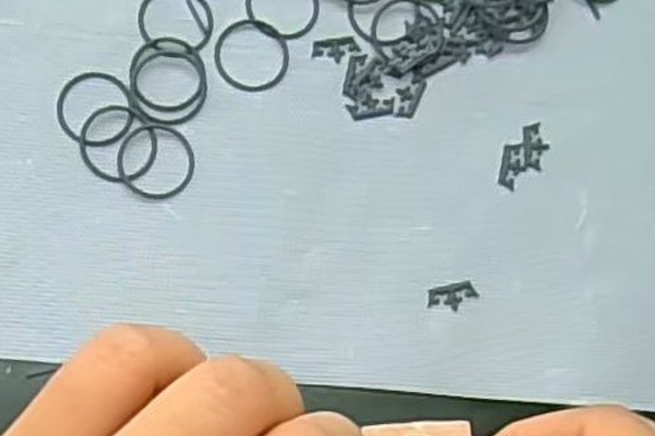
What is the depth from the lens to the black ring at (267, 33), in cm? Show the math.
Edge pixels: (213, 55), (289, 55)
Actual size across the view ≈ 2.1 cm
Size in pixels = 289 − 213 = 76 px
Focal length ≈ 840 px
Distance from the camera = focal length × actual size ÷ size in pixels = 840 × 2.1 ÷ 76 = 23.2 cm
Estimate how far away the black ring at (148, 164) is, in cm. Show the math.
Edge pixels: (116, 161), (195, 161)
Actual size across the view ≈ 2.1 cm
Size in pixels = 195 − 116 = 79 px
Distance from the camera = focal length × actual size ÷ size in pixels = 840 × 2.1 ÷ 79 = 22.3 cm
